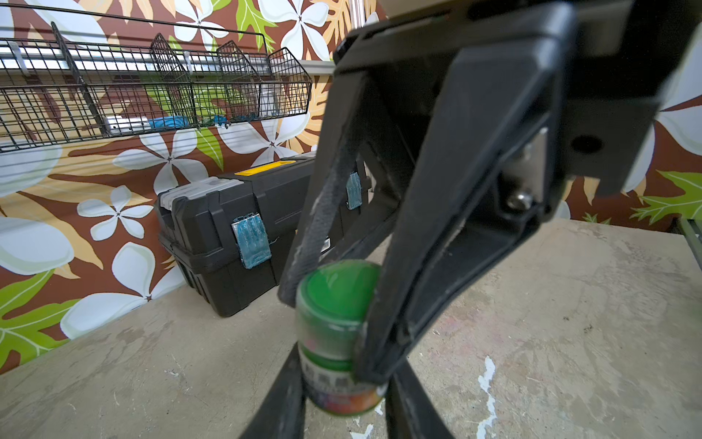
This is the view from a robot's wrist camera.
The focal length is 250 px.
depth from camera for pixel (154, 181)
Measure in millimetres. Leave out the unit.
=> 481
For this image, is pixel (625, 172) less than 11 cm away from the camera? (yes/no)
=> Yes
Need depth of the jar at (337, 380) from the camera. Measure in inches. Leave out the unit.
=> 2.7
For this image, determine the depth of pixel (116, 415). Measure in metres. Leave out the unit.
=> 0.276
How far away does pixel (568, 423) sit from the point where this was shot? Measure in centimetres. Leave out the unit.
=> 21.8
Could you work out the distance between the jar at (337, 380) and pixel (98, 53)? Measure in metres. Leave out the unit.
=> 0.588
